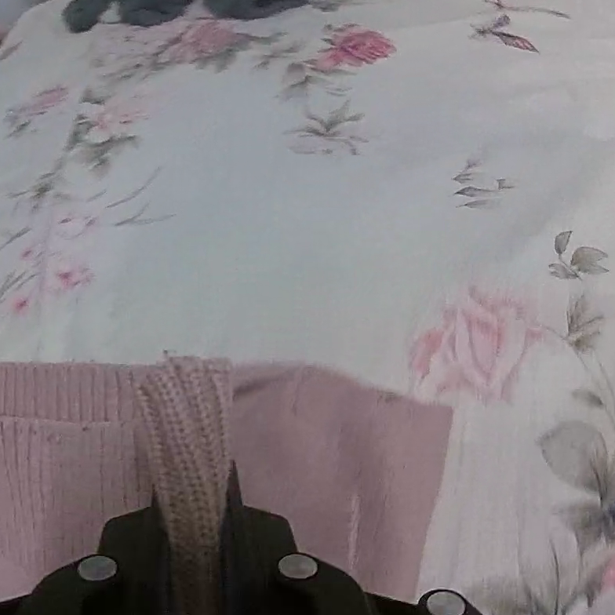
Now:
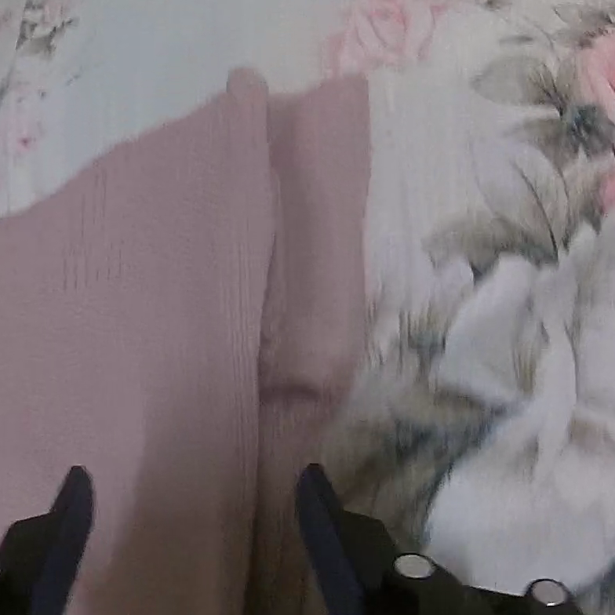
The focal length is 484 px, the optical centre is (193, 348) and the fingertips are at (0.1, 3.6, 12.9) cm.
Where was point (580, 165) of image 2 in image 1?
[598, 549]
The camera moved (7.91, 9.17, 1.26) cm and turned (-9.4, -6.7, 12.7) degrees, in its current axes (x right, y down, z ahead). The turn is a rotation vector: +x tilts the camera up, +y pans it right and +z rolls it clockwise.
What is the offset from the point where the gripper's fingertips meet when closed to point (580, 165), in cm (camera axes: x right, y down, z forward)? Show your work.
Same point in image 1: (598, 549)
Lens distortion: too large to triangulate
Depth ~ 12.4 cm
Right of the camera ~ 14.1 cm
Down from the camera ~ -6.7 cm
From the fingertips = (right, down, depth) - fingertips = (14.1, -6.7, 12.4) - (0.1, 3.6, 12.9) = (14.0, -10.3, -0.5) cm
Is that point where the fingertips would close? no
